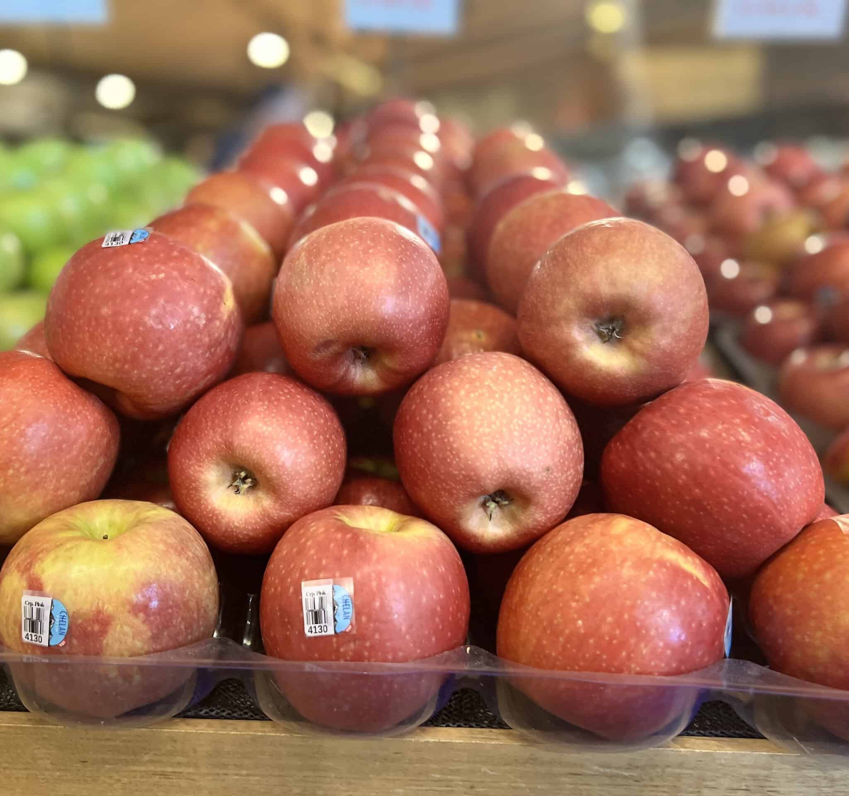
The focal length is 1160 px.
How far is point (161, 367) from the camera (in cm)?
44.0
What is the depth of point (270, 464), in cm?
42.7
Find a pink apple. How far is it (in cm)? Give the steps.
Pixel: (715, 474)
Edges: (611, 440), (820, 505)
Apparent size = √((820 - 611)² + (505 - 440)²) = 219 px
Physical size ≈ 8.1 cm
Distance = focal length × physical size / apparent size = 1160 × 8.1 / 219 = 42.9 cm
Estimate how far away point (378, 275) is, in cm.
43.2
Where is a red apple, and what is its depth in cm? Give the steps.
Pixel: (611, 621)
Edges: (498, 631), (727, 612)
Apparent size = √((727 - 498)² + (631 - 612)²) = 230 px
Physical size ≈ 7.9 cm
Distance = focal length × physical size / apparent size = 1160 × 7.9 / 230 = 39.8 cm
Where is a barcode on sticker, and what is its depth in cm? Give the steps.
Pixel: (317, 608)
Edges: (316, 585), (319, 635)
Apparent size = √((319 - 316)² + (635 - 585)²) = 50 px
Physical size ≈ 1.7 cm
Distance = focal length × physical size / apparent size = 1160 × 1.7 / 50 = 39.4 cm
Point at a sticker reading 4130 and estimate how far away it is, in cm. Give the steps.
Pixel: (328, 606)
Edges: (325, 635), (330, 578)
Apparent size = √((330 - 325)² + (635 - 578)²) = 57 px
Physical size ≈ 1.9 cm
Distance = focal length × physical size / apparent size = 1160 × 1.9 / 57 = 38.7 cm
